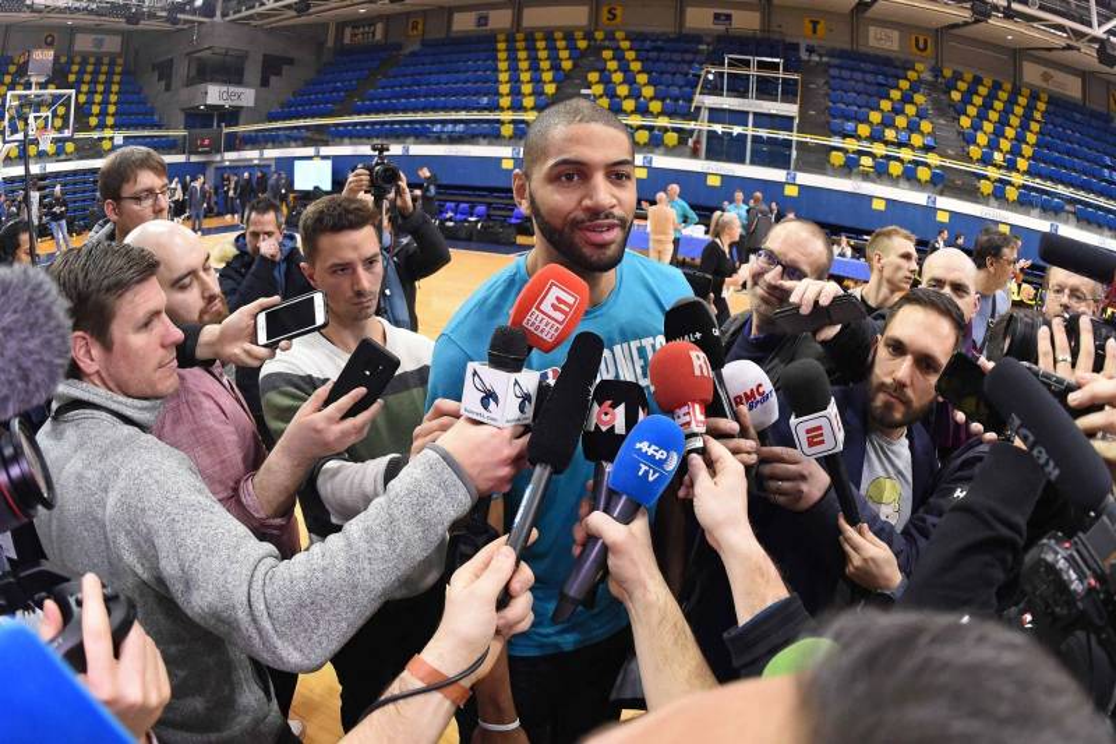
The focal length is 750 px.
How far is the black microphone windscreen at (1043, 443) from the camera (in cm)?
94.1
